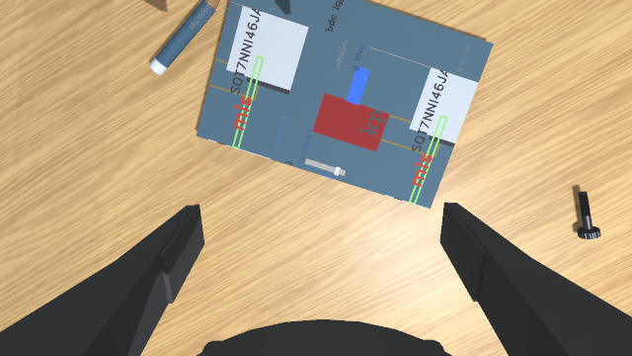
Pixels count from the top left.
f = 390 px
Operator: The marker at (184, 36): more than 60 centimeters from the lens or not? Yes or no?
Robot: No
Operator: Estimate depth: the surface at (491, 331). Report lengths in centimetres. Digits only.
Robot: 42.5
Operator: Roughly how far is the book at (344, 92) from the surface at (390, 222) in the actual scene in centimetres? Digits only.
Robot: 14.2
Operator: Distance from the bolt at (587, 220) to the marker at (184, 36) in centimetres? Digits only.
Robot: 42.8
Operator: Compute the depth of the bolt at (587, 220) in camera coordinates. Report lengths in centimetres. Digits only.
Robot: 38.6
